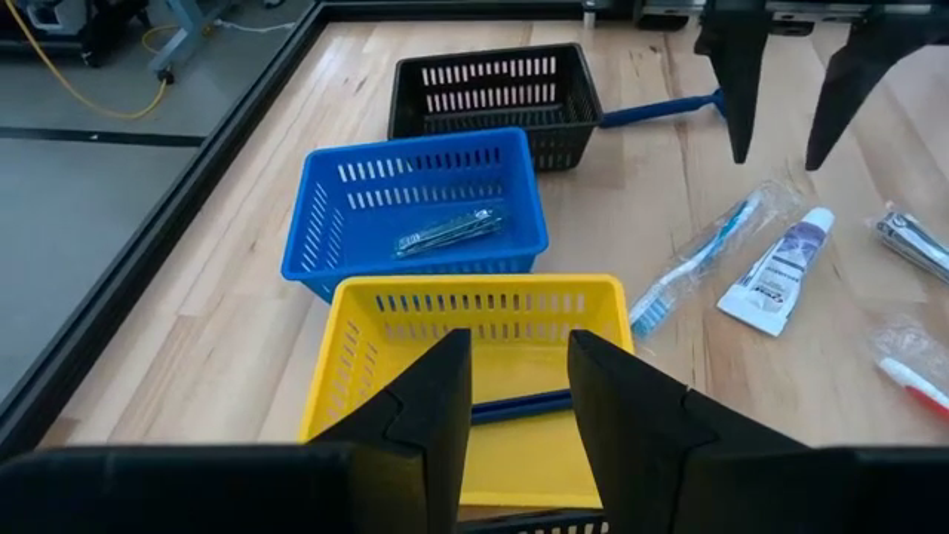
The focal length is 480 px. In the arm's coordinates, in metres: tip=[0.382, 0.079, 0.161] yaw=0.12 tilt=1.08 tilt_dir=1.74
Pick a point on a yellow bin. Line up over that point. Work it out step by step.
Yellow bin: at (490, 377)
Spot straight below the gripper: (530, 502)
Offset right in the picture ~ -0.018 m
Offset up in the picture ~ 0.083 m
Picture right, in the arm's axes = (cos(yaw), sin(yaw)) = (cos(0.12), sin(0.12)) = (0.993, 0.120)
Picture up, in the arm's axes = (-sin(yaw), cos(yaw)) = (-0.120, 0.993)
Move = offset right * picture right + offset up * picture up = -0.018 * (0.993, 0.120) + 0.083 * (-0.120, 0.993) = (-0.028, 0.080) m
Goal = tip + move = (0.382, 0.079) + (-0.028, 0.080) = (0.354, 0.159) m
Length of the move = sqrt((-0.028)**2 + 0.080**2) = 0.085 m
Lined up before moving (within 0.02 m)? 0.085 >= 0.02, so no
